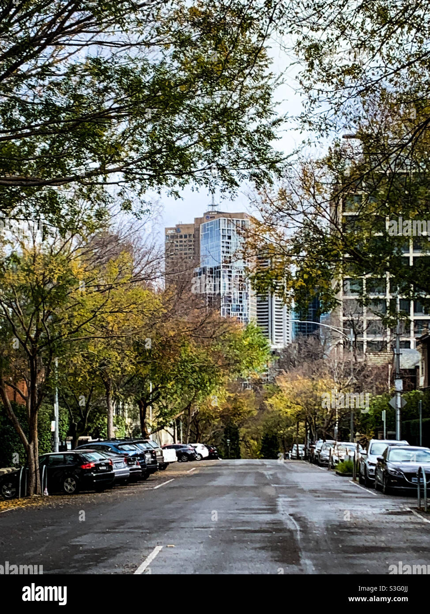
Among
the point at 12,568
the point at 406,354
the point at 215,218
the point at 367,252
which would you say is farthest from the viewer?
the point at 406,354

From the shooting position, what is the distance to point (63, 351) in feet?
83.2

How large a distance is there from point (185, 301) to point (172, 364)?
9.85ft

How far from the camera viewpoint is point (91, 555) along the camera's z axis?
1188cm

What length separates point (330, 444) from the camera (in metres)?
48.0

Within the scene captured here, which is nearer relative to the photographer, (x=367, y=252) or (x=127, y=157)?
(x=127, y=157)

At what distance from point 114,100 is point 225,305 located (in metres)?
38.7

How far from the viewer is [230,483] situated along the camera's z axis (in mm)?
29906

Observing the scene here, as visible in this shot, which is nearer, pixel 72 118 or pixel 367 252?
pixel 72 118

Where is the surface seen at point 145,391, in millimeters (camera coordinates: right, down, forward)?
(-3863, 4672, 46781)

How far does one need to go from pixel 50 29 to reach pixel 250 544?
854cm

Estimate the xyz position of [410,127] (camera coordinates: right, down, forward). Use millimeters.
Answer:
(4139, -3803, 17844)

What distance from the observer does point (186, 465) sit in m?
49.5

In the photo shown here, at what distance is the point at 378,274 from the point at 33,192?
371 inches

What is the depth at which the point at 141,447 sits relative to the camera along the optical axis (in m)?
33.9

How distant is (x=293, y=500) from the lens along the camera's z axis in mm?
21906

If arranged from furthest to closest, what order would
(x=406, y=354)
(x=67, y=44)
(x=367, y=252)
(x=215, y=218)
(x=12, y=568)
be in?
(x=406, y=354) → (x=215, y=218) → (x=367, y=252) → (x=67, y=44) → (x=12, y=568)

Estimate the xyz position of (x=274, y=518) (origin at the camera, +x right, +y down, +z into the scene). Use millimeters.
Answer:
(1214, 4288, 17094)

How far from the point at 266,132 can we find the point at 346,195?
3696 millimetres

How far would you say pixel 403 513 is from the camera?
1864 cm

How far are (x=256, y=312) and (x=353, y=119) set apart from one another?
58317mm

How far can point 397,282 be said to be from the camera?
68.2 ft

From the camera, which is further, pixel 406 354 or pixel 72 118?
pixel 406 354
